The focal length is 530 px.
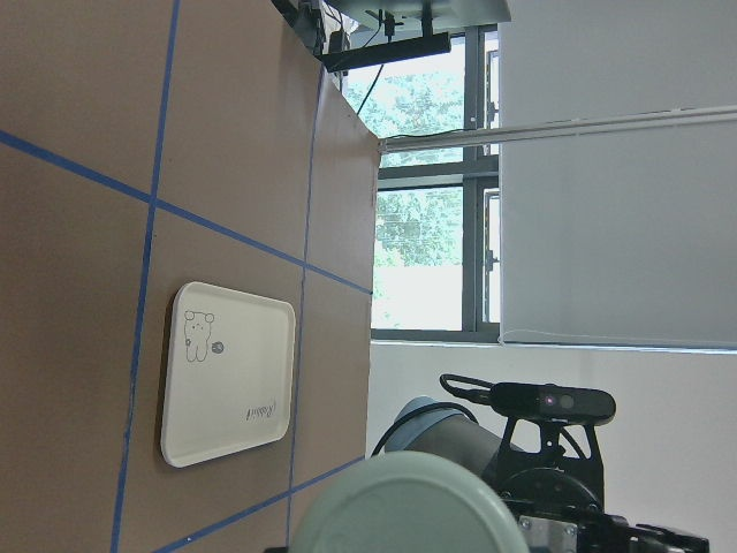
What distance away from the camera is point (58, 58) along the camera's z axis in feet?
1.605

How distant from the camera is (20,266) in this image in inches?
17.93

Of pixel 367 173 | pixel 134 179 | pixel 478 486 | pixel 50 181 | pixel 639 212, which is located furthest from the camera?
pixel 639 212

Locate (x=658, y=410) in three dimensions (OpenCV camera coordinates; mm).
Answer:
(1086, 495, 2002)

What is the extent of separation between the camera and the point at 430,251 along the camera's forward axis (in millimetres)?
2727

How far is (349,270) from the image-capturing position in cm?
119.3

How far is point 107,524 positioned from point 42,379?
17.7 cm

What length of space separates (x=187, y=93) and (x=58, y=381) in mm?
373

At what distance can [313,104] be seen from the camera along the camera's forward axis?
1016 millimetres

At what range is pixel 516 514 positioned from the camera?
317 millimetres

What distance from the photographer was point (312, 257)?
39.77 inches

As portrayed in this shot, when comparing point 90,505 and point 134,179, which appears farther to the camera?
point 134,179

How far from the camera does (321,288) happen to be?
3.446ft

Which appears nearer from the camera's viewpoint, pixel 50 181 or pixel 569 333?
pixel 50 181

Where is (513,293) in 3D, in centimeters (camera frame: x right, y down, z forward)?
(63.7, 6.3, 235.7)

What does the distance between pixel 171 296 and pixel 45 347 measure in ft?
0.566

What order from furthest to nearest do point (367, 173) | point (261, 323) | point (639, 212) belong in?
point (639, 212) → point (367, 173) → point (261, 323)

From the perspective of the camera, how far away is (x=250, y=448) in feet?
2.629

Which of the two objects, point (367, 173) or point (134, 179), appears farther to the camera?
point (367, 173)

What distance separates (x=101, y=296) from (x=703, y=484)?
2140 mm

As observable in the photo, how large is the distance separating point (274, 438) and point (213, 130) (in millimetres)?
483

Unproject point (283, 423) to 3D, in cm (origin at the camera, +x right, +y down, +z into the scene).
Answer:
(-14.2, 24.2, 89.6)

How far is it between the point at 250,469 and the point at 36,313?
0.435m
